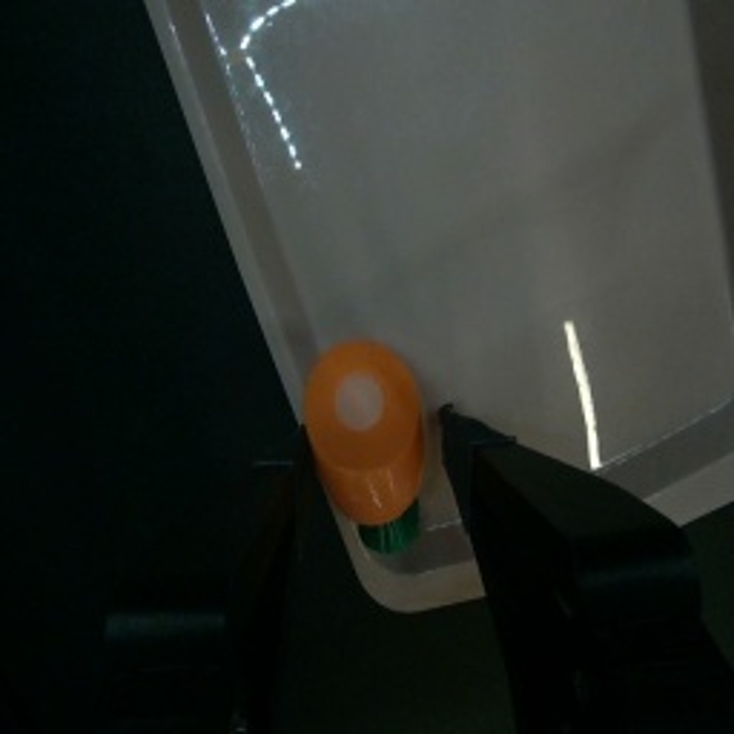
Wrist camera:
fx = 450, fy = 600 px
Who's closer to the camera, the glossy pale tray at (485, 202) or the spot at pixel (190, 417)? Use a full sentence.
Between the glossy pale tray at (485, 202) and the spot at pixel (190, 417), the one that comes first in depth is the glossy pale tray at (485, 202).

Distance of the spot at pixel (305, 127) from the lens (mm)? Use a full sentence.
The distance between the lens and the spot at pixel (305, 127) is 137 mm.

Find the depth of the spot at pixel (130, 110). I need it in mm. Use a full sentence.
The camera sees the spot at pixel (130, 110) at a depth of 146 mm.

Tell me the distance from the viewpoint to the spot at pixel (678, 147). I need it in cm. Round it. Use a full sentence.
From the viewpoint of this photo, the spot at pixel (678, 147) is 12 cm away.

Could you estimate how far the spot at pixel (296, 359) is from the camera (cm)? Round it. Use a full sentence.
The camera sees the spot at pixel (296, 359) at a depth of 15 cm.

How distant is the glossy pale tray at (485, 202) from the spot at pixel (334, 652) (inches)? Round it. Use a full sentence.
The distance from the spot at pixel (334, 652) to the glossy pale tray at (485, 202) is 6 in.

